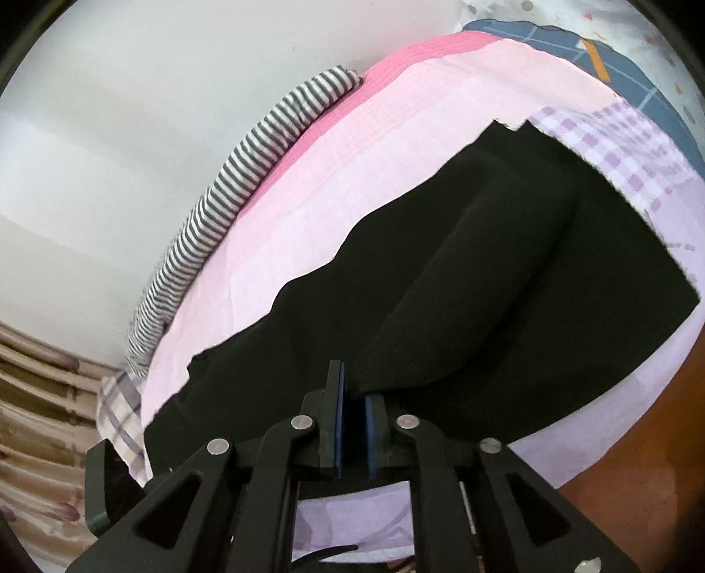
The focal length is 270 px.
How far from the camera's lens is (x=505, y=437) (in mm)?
117

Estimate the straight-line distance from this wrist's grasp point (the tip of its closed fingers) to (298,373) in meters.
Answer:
0.108

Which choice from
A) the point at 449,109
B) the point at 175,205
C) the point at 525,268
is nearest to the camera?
the point at 525,268

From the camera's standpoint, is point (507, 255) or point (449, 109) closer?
point (507, 255)

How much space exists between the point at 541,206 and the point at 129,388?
3.802ft

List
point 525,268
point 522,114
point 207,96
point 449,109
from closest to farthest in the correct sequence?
point 525,268, point 522,114, point 449,109, point 207,96

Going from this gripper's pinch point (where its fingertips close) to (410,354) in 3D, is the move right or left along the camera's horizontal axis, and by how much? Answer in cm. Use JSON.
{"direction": "right", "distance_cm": 2.7}

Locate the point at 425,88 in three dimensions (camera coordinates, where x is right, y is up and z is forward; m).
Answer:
(0.095, 0.273, 0.266)

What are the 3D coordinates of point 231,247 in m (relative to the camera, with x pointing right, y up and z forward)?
(-0.215, 0.091, 0.448)

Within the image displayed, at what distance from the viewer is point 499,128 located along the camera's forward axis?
6.79 inches

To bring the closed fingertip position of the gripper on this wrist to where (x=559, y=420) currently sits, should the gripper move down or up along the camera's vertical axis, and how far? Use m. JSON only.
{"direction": "down", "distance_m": 0.031}

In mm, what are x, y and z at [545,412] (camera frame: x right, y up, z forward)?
(103, -61, 108)

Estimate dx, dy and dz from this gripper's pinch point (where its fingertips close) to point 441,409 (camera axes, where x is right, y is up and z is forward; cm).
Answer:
(5.0, -2.7, 1.2)

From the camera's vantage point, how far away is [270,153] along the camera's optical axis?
426mm

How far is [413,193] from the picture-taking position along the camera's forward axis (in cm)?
20.6

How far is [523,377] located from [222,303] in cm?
41.4

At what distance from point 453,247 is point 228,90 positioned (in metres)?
0.556

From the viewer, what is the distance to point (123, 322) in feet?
2.394

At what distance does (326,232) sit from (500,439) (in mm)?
247

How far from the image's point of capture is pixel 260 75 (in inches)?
15.21

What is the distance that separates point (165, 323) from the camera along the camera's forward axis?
562 millimetres

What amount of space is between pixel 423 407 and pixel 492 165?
0.173 meters

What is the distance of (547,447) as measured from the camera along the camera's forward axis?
105 millimetres

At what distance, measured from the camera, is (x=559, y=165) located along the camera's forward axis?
0.130 m

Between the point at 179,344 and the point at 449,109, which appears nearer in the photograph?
the point at 449,109

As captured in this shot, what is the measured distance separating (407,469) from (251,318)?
300 millimetres

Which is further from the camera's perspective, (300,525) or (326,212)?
(326,212)
